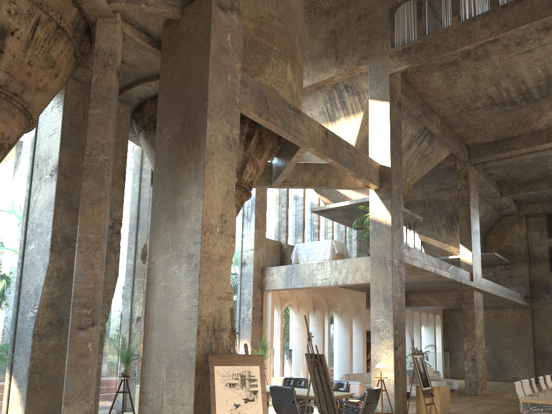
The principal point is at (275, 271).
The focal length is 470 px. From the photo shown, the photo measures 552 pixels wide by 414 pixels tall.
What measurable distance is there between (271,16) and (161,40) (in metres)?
3.03

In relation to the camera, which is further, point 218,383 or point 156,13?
point 156,13

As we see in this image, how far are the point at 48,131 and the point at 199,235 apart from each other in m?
4.65

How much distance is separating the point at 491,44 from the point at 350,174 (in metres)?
5.19

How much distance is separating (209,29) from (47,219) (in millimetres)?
4292

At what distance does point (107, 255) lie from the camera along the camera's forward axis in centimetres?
885

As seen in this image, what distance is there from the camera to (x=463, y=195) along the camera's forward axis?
18196 millimetres

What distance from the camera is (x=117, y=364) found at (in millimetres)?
39092

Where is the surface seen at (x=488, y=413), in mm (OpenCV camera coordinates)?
(5574, 3735, 12448)

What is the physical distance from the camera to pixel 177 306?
610 centimetres

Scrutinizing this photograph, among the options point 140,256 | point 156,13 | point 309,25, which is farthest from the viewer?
point 309,25

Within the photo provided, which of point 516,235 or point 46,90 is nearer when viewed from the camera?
point 46,90

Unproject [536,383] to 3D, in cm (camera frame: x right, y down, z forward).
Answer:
(1313, 568, 2391)

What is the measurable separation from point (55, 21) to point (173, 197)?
2904mm

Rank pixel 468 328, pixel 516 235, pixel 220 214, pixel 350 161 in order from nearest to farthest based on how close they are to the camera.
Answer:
pixel 220 214 → pixel 350 161 → pixel 468 328 → pixel 516 235

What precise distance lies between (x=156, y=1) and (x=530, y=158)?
57.1 feet

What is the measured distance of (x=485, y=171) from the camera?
2060cm

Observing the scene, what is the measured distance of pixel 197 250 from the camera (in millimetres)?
5999

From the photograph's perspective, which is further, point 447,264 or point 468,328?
point 468,328

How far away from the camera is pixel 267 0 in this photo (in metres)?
9.20

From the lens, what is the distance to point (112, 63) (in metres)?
6.84

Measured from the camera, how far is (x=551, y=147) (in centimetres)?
1712

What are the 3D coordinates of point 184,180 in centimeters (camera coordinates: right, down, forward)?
(-123, -121, 636)
